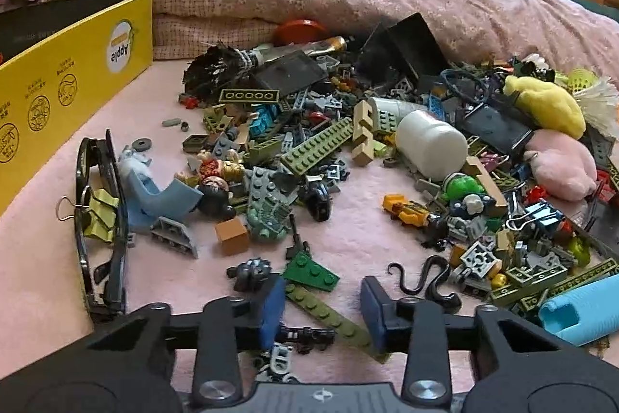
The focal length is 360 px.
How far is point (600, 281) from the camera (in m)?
0.161
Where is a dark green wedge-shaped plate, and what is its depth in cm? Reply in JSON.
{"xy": [311, 273], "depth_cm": 16.6}
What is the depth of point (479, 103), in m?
0.314
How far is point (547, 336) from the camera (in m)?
0.073
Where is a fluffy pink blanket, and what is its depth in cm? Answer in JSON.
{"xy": [31, 288], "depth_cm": 13.8}
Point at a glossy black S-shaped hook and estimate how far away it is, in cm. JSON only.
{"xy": [430, 281], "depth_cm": 17.7}
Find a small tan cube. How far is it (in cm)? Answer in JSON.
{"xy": [232, 236], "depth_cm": 17.0}
